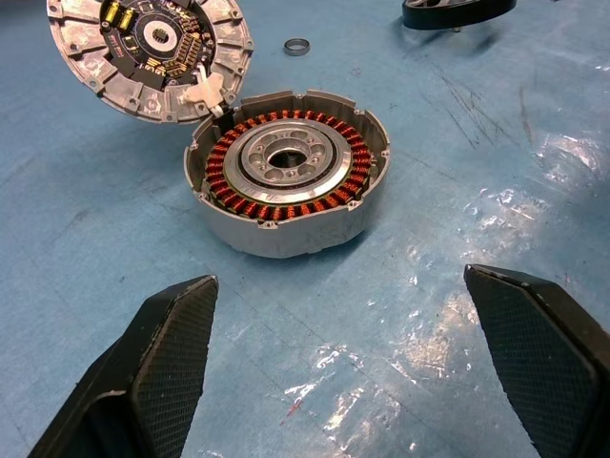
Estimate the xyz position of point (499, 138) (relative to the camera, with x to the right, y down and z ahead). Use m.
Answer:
(0.120, -0.057, 0.231)

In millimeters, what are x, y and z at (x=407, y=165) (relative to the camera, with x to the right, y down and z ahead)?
(58, -38, 215)

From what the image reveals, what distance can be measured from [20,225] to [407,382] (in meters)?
0.196

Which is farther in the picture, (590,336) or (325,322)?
(325,322)

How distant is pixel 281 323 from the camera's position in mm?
157

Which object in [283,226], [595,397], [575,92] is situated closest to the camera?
[595,397]

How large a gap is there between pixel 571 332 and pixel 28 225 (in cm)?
22.2

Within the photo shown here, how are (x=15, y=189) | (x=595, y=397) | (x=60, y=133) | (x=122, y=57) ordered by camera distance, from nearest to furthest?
(x=595, y=397)
(x=122, y=57)
(x=15, y=189)
(x=60, y=133)

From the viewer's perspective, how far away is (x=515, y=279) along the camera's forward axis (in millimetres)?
83

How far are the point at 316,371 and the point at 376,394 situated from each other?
0.077 ft

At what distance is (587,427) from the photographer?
62 millimetres

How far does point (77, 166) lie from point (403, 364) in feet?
0.658

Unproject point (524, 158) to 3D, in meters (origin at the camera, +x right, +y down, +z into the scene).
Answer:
(0.129, -0.043, 0.220)

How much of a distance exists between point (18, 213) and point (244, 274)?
12.4 centimetres

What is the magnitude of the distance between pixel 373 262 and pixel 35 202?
176mm

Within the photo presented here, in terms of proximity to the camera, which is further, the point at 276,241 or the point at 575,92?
the point at 575,92

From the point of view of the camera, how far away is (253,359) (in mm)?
147

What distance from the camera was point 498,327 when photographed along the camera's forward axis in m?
0.089

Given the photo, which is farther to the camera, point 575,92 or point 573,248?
point 575,92

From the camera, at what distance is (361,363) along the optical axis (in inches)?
5.82

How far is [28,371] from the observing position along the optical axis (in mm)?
147

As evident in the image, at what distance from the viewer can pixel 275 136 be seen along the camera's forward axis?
0.185 metres

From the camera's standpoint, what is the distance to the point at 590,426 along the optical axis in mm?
61
